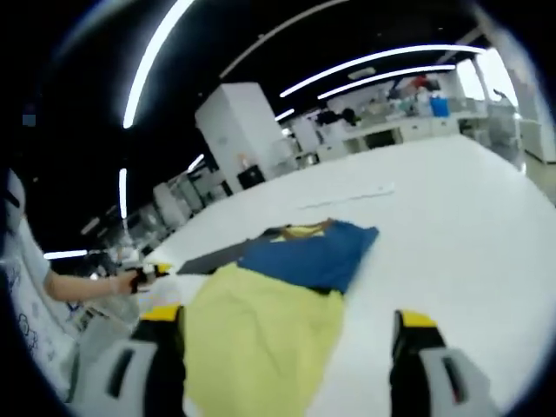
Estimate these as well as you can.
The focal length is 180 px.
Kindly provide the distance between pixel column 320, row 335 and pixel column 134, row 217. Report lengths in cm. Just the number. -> 627.1
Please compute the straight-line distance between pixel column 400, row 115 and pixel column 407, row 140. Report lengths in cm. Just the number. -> 360.1
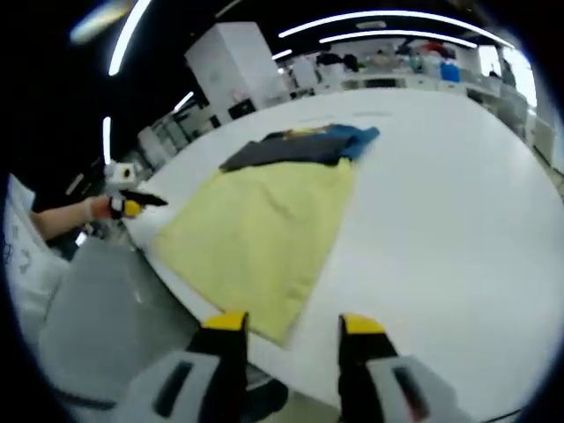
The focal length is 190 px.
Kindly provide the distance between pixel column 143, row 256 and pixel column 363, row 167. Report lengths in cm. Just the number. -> 46.2
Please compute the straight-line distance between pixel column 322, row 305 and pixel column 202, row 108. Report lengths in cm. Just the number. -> 389.9
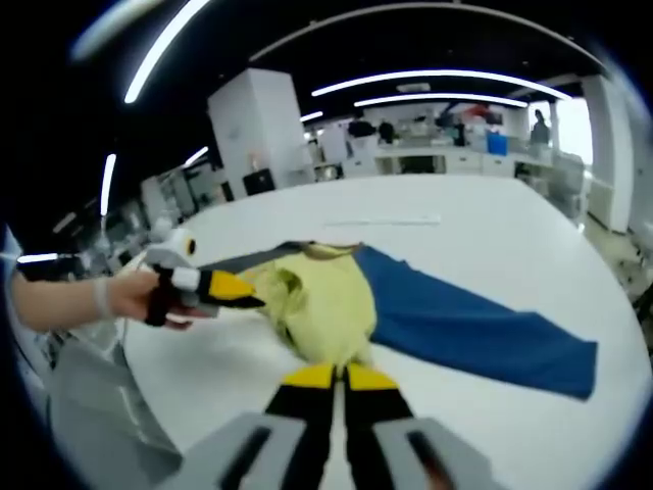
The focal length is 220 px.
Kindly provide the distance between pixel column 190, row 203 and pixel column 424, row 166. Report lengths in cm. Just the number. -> 605.1
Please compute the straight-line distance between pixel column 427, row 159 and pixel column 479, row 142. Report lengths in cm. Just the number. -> 95.9
